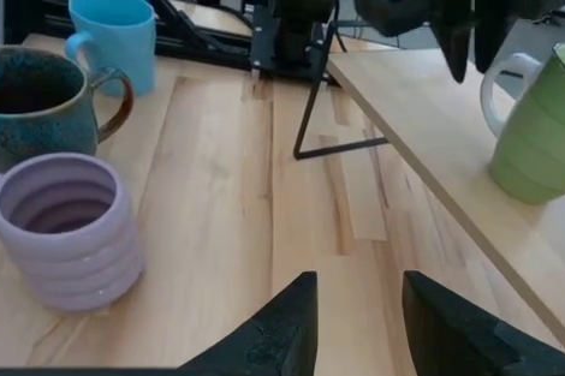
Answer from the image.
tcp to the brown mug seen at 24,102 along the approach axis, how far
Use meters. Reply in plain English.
Moving straight along its axis, the tool tip reaches the level of the brown mug seen at 24,102 after 0.279 meters.
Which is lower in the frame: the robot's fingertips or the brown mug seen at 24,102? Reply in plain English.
The robot's fingertips are lower in the frame.
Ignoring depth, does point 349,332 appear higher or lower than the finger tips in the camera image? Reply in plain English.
Point 349,332 is lower in the camera image.
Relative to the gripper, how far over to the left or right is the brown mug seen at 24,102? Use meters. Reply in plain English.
Compared with the fingertips, the brown mug seen at 24,102 sits off to the side by 0.295 meters left.
